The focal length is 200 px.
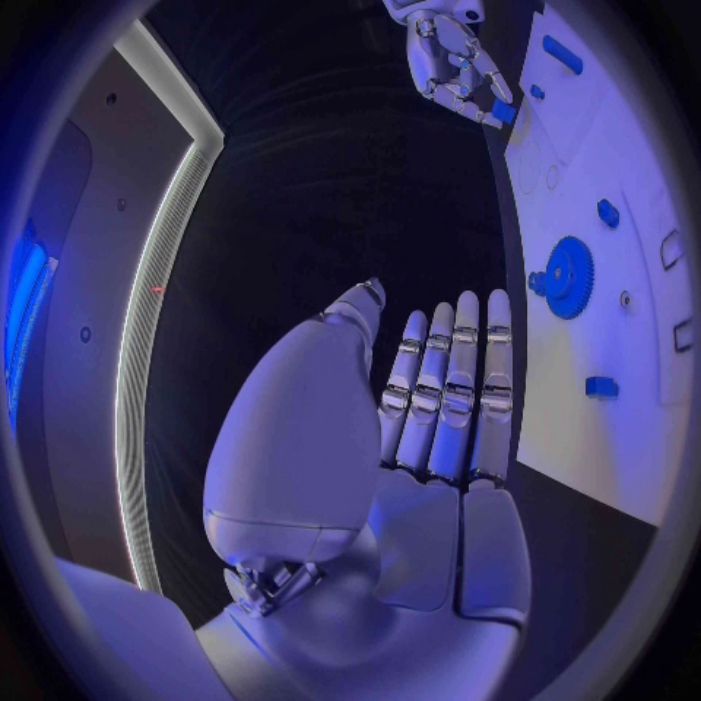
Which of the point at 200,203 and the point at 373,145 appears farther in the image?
the point at 200,203

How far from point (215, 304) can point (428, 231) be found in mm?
847

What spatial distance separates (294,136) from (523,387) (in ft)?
3.93

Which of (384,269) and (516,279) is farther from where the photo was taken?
(384,269)

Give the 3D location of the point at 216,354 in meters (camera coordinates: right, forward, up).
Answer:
(-0.542, 0.678, -0.006)

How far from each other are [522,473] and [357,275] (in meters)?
0.56

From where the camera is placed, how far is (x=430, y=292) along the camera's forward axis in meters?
0.55

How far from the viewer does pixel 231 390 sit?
64.6 centimetres

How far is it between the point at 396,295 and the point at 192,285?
0.95m

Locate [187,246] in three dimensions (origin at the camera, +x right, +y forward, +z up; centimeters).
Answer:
(-93.4, 82.2, 47.8)

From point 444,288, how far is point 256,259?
0.68 meters

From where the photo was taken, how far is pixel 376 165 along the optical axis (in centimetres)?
63.9

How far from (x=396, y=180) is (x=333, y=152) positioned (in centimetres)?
31.4

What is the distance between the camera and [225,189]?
81.5 cm

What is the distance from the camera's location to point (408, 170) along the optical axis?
2.006ft

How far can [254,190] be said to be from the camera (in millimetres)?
753

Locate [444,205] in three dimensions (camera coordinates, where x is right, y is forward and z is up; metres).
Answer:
(0.309, 0.570, 0.403)

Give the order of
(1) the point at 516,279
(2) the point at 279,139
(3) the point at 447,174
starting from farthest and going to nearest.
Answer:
(2) the point at 279,139 > (3) the point at 447,174 > (1) the point at 516,279

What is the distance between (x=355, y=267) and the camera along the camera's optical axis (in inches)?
23.73

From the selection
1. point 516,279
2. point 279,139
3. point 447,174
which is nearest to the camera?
point 516,279

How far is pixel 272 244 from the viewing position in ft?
2.23

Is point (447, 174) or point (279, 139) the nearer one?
point (447, 174)

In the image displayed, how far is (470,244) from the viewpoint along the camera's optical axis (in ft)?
1.77
